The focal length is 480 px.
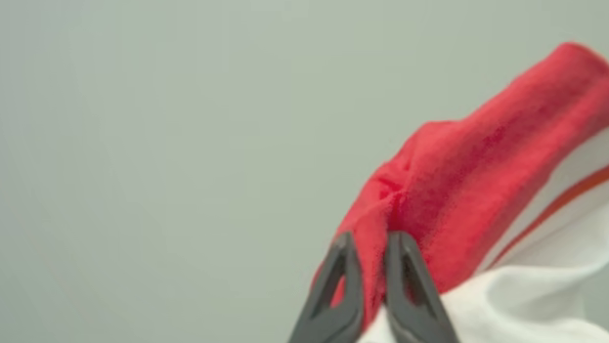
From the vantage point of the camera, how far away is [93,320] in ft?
1.932

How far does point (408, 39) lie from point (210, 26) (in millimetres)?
198

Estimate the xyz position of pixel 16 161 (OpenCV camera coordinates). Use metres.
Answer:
(-0.331, -0.010, 0.582)

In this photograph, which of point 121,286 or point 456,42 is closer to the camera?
point 456,42

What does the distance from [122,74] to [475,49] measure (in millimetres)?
363

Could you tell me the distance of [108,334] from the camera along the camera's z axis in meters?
0.586

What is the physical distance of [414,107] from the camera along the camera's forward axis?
466mm

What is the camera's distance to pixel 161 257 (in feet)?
1.821

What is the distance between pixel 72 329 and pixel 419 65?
0.515 m

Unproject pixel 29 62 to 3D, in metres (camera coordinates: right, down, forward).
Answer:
(-0.298, -0.118, 0.560)

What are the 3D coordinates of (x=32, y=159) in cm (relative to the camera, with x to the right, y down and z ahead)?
(-30.9, -1.2, 57.6)

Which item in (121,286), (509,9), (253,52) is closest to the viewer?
(509,9)

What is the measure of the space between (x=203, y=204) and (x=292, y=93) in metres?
0.157

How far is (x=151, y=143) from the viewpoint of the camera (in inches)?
21.21

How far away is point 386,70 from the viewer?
0.468m

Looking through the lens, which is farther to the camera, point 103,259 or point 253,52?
point 103,259

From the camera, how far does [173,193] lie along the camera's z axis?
1.773ft

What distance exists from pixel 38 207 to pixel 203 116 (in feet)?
0.780

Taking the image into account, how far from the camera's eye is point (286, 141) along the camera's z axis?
0.502 metres

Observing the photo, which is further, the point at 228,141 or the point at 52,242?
the point at 52,242

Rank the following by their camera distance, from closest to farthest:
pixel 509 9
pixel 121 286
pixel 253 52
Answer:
1. pixel 509 9
2. pixel 253 52
3. pixel 121 286

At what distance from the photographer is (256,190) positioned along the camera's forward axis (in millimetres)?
517

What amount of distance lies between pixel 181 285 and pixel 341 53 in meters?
0.315
